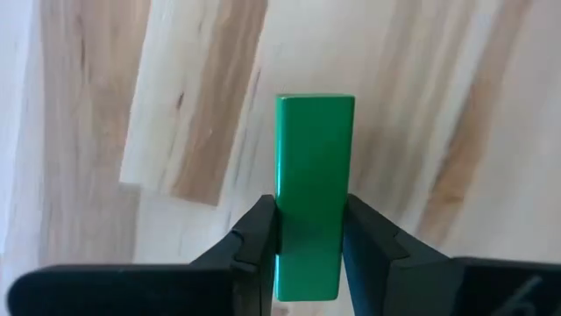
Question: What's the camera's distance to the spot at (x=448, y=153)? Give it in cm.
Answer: ~13 cm

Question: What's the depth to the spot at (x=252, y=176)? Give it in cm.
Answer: ~13 cm

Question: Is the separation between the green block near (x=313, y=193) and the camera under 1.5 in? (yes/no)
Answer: no

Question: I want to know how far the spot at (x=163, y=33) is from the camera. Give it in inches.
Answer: ~5 in

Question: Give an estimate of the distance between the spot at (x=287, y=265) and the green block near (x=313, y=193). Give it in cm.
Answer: ~3 cm

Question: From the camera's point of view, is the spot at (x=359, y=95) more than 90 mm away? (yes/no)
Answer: yes

